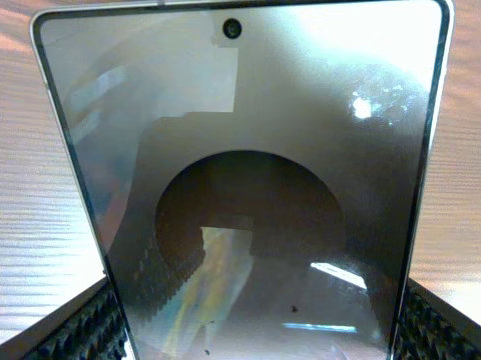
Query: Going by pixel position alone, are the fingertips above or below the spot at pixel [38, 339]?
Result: above
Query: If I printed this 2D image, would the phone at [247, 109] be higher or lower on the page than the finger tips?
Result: higher
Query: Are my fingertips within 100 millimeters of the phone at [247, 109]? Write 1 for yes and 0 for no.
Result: 1
